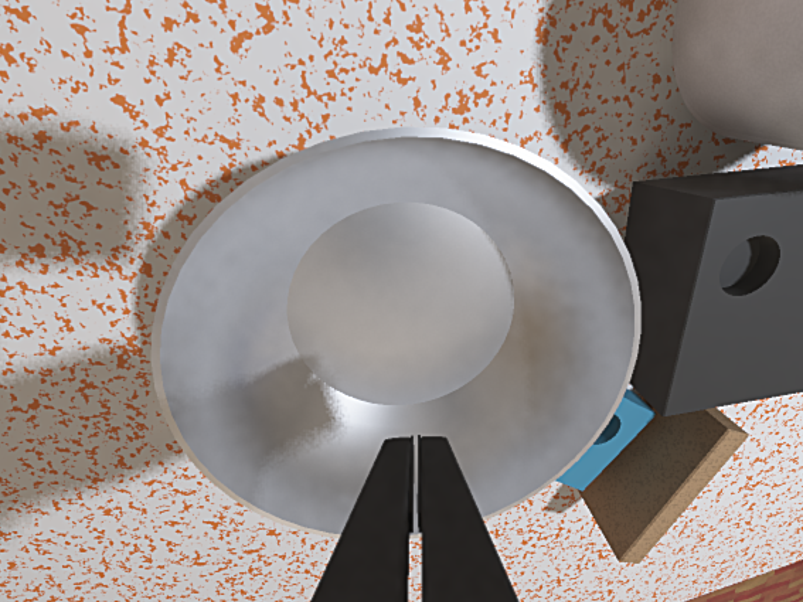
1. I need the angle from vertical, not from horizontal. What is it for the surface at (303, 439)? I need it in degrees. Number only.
34
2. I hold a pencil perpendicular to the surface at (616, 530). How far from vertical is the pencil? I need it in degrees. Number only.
90
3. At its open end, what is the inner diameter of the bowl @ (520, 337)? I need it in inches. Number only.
5.8
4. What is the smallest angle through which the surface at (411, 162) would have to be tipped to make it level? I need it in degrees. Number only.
58
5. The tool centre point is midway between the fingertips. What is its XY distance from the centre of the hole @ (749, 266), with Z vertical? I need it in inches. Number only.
5.1
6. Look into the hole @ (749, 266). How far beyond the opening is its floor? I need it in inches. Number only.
0.3
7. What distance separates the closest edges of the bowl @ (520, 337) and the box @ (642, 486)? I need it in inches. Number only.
2.8
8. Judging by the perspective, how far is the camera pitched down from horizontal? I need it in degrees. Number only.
63
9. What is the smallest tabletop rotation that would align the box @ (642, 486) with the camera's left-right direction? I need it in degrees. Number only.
70
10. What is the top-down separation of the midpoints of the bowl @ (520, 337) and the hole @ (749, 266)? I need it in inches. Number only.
4.9
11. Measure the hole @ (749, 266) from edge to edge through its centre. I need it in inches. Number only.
0.9
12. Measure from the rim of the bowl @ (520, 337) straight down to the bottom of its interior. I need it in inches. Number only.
1.8
